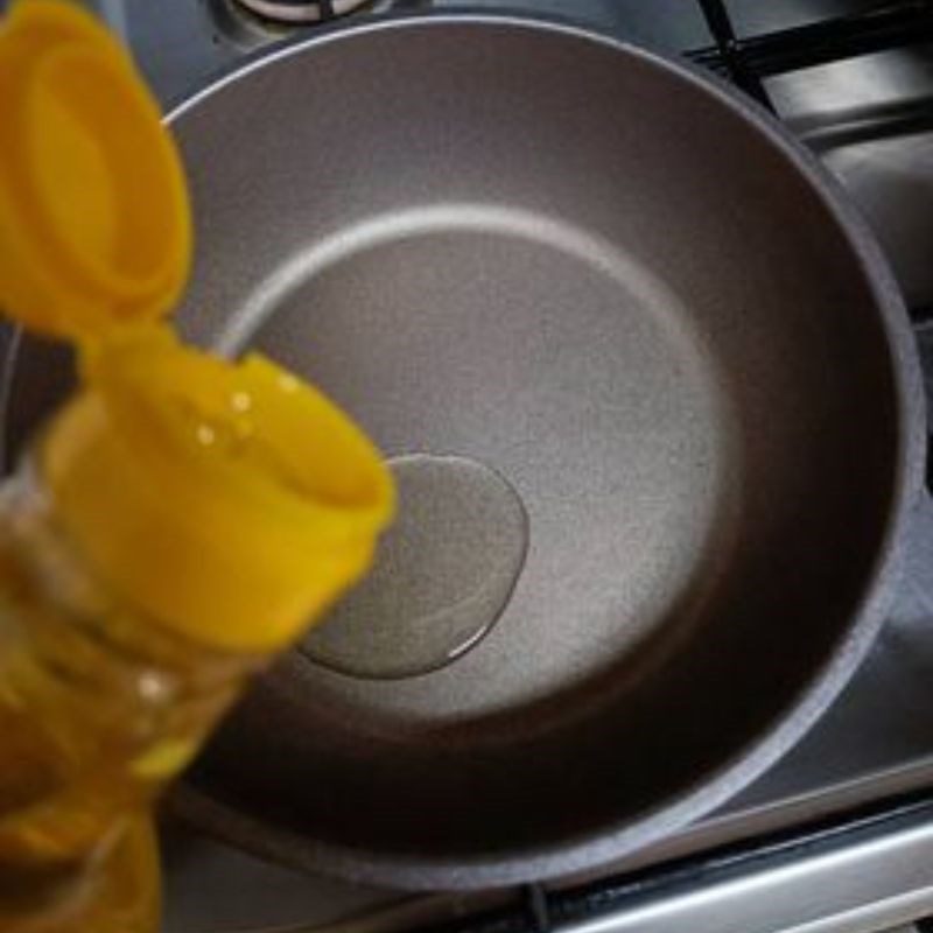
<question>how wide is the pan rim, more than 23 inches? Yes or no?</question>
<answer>no</answer>
